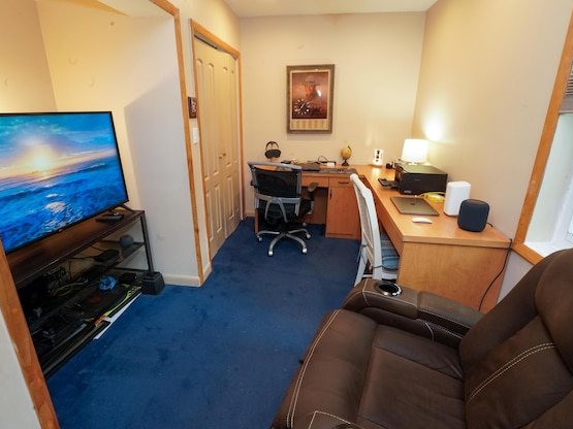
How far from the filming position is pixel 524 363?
821mm

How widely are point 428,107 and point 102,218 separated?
3.04 meters

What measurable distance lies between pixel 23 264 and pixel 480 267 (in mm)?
2367

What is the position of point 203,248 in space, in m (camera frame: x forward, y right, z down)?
(2.56, -0.72, 0.29)

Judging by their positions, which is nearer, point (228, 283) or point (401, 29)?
point (228, 283)

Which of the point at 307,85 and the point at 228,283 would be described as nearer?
the point at 228,283

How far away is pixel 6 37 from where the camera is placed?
5.91 feet

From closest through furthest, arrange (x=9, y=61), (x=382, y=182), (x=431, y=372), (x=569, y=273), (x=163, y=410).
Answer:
(x=569, y=273) < (x=431, y=372) < (x=163, y=410) < (x=9, y=61) < (x=382, y=182)

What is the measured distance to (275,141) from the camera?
373 cm

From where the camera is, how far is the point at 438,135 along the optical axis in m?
2.60

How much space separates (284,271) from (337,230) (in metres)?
0.99

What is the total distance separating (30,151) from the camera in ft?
4.96

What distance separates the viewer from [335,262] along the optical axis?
288 centimetres

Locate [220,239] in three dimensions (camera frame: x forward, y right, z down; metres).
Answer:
(3.19, -0.72, 0.28)

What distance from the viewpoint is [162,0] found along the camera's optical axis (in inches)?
69.2

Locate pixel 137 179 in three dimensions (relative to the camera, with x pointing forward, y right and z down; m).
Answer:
(2.26, -1.14, -0.27)

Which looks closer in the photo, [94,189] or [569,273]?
[569,273]

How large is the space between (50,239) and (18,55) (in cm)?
119

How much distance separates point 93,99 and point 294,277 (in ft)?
6.80

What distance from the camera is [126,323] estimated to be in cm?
206

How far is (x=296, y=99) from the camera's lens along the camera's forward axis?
3507 millimetres

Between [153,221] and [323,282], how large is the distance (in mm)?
1514

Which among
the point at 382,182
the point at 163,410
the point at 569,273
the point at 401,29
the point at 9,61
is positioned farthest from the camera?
the point at 401,29
